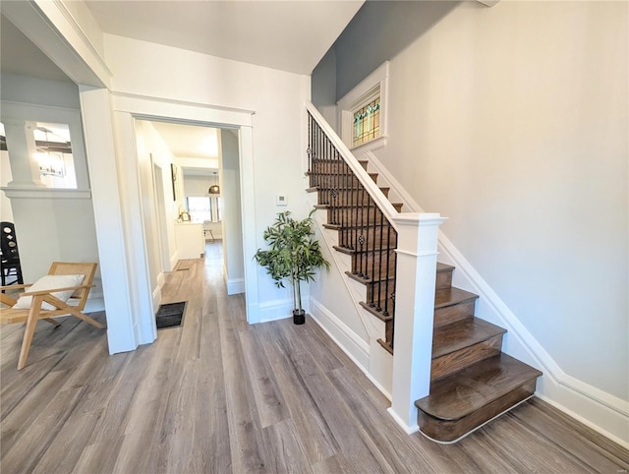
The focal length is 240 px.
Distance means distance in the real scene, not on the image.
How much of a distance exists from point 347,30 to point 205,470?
4975 mm

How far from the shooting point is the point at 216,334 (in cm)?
246

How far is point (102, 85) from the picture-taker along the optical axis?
186cm

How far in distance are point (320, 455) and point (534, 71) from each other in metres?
2.63

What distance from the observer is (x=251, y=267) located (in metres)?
2.63

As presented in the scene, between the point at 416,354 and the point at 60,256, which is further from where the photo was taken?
the point at 60,256

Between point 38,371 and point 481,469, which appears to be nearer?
point 481,469

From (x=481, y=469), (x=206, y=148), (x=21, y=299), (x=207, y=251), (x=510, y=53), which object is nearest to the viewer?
(x=481, y=469)

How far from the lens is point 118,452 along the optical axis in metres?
1.26

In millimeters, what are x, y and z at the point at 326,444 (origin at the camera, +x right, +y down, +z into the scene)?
(66, 1108, 1302)

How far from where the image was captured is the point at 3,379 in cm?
179

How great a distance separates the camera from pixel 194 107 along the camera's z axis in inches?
88.9

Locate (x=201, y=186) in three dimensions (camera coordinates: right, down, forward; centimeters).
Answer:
(-450, -202, 977)

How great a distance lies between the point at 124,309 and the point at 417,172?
3.02m

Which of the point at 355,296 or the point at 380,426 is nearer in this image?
the point at 380,426

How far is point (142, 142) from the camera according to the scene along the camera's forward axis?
9.80ft

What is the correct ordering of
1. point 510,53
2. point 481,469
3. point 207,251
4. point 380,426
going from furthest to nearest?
point 207,251
point 510,53
point 380,426
point 481,469

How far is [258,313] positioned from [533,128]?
2807 millimetres

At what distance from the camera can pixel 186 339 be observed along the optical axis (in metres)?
2.37

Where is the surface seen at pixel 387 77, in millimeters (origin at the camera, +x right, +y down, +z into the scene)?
(852, -1859, 2842)

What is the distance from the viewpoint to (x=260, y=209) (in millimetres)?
2611

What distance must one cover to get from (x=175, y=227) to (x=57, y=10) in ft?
16.3

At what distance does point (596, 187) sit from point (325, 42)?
87.3 inches
